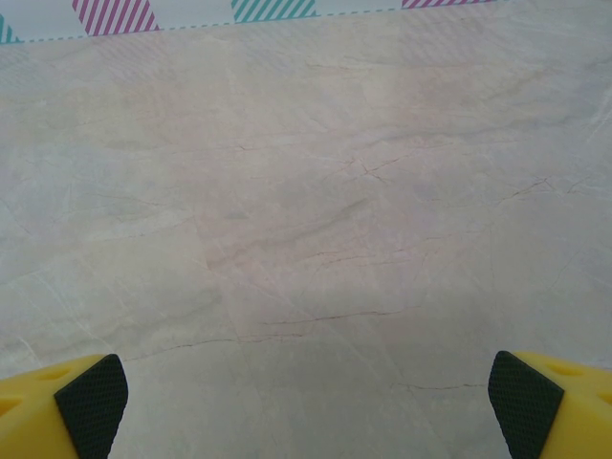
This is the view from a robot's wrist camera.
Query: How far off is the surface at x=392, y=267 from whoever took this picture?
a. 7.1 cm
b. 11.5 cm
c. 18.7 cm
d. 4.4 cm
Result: c. 18.7 cm
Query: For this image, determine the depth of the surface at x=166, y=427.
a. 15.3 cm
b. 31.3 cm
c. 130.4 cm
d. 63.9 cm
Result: a. 15.3 cm
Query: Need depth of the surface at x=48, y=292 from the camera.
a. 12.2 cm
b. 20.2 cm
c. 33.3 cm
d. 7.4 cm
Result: b. 20.2 cm
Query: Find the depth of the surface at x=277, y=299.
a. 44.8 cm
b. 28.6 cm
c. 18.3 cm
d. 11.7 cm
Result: c. 18.3 cm
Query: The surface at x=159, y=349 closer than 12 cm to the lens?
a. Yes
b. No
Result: b. No
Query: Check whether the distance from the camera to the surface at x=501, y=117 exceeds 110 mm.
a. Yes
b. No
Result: a. Yes
